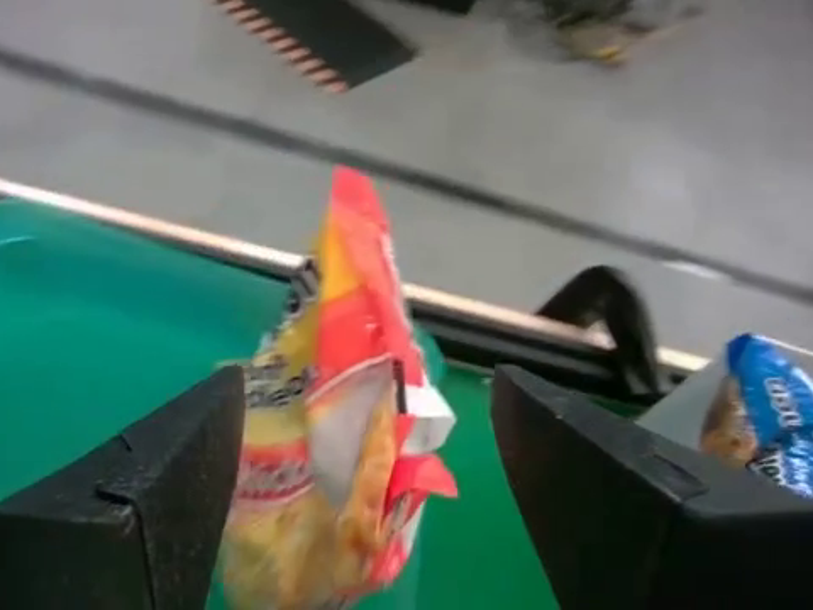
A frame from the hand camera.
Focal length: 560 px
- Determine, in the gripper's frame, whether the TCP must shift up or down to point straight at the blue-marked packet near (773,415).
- down
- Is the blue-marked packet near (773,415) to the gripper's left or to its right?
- right
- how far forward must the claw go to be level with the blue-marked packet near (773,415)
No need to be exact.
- approx. 0.08 metres
